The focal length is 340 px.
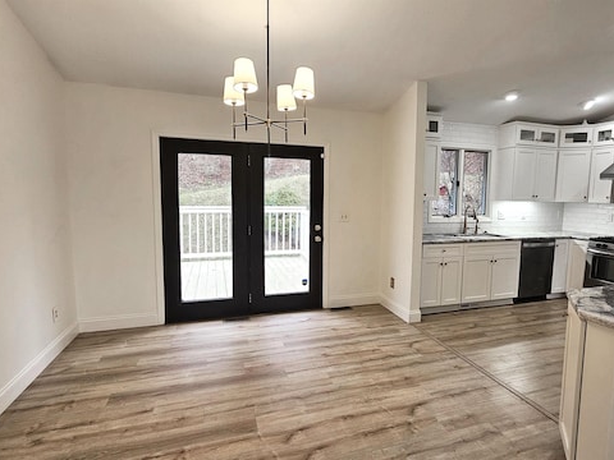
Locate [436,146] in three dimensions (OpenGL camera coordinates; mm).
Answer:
(1676, 1076, -4254)

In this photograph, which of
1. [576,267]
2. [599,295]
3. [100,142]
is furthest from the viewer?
[576,267]

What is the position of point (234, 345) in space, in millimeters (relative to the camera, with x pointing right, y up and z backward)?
(-671, -1103, -3362)

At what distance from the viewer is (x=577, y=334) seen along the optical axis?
5.20 feet

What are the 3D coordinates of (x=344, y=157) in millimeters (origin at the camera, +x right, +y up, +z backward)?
(492, 914, -4308)

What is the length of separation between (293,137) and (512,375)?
10.7ft

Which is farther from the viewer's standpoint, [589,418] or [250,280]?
[250,280]

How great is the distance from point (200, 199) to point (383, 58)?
7.97 feet

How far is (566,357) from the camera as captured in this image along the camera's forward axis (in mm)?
1748

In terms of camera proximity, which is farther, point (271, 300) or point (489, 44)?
point (271, 300)

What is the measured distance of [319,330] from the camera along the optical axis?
369cm

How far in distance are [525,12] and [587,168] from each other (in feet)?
10.5

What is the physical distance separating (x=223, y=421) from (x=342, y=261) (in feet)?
8.32

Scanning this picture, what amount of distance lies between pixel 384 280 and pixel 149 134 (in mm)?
3224

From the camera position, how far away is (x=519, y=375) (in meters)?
2.64

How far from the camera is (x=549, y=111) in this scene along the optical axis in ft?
14.7

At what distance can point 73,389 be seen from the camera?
2.71 m

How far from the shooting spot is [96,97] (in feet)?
11.9

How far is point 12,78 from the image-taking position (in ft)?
8.86

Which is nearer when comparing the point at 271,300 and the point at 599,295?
the point at 599,295

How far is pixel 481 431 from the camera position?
6.61ft

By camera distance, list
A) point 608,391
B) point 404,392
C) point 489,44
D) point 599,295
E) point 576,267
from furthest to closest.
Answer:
point 576,267, point 489,44, point 404,392, point 599,295, point 608,391

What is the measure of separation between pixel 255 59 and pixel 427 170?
2.41 metres
